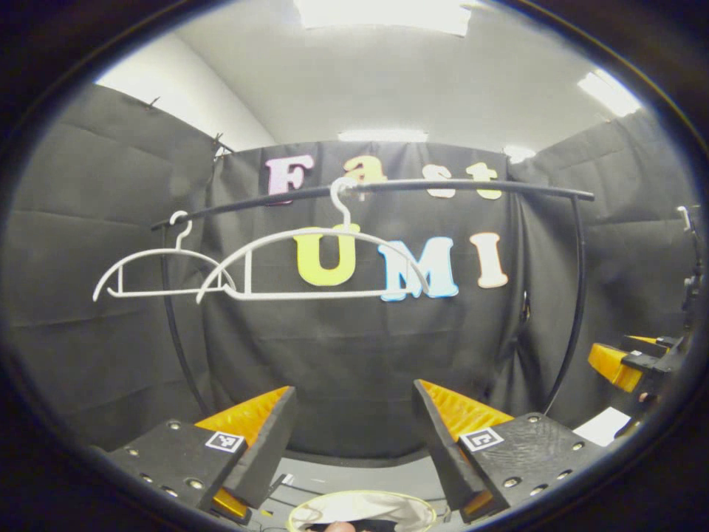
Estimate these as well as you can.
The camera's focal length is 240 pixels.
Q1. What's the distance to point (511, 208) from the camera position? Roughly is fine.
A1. 42 in

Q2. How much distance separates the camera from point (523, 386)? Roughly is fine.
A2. 34 in

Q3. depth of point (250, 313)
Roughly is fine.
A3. 41 in

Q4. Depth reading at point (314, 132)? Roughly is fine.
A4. 112 in

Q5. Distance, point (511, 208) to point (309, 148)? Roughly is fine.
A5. 48 in

